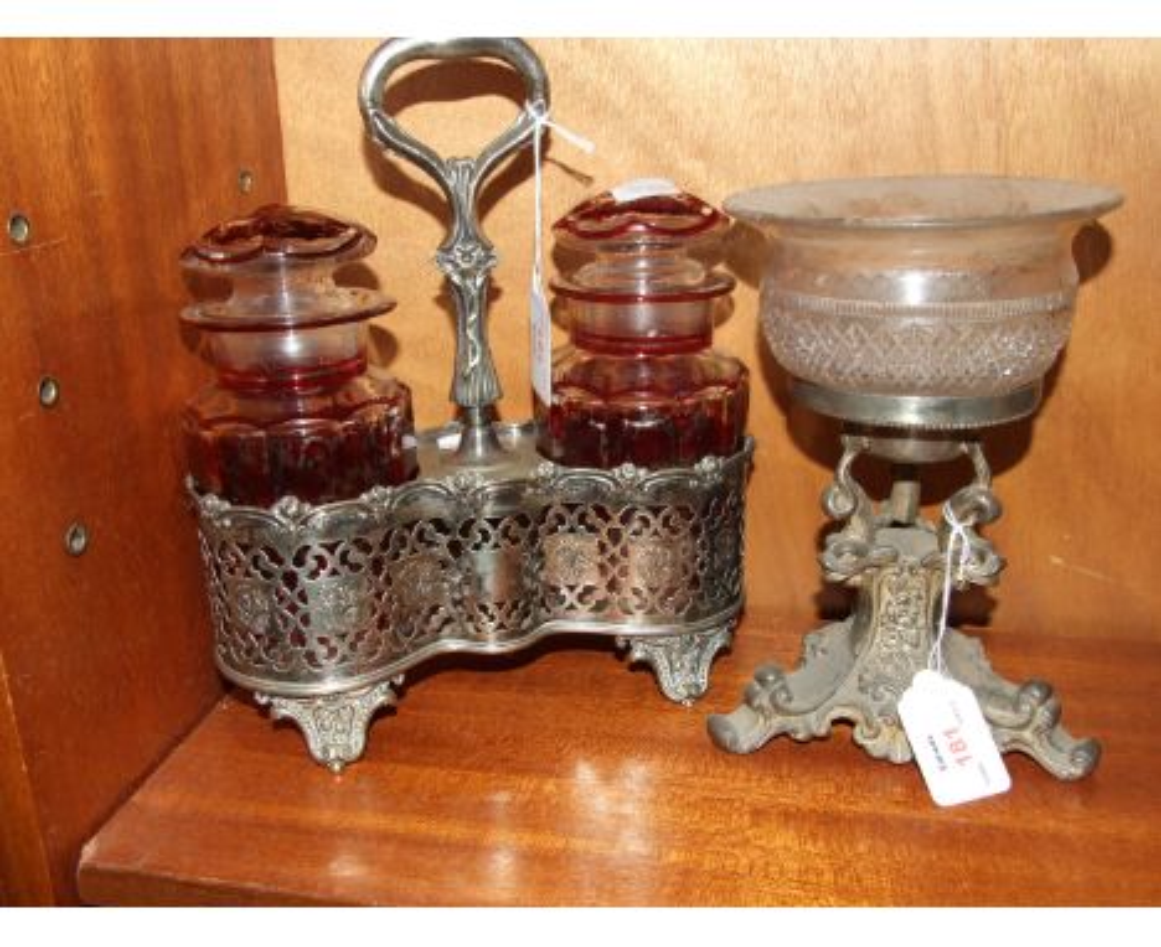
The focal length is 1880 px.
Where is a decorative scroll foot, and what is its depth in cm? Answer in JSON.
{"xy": [879, 695], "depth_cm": 64.8}
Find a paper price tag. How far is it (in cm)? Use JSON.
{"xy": [951, 739], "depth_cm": 62.8}
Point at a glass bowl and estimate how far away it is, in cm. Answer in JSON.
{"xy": [919, 286], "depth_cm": 57.9}
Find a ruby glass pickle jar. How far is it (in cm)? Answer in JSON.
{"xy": [291, 368], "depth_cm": 62.8}
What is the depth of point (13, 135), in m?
0.57
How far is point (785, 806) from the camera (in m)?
0.62
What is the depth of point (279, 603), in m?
0.63
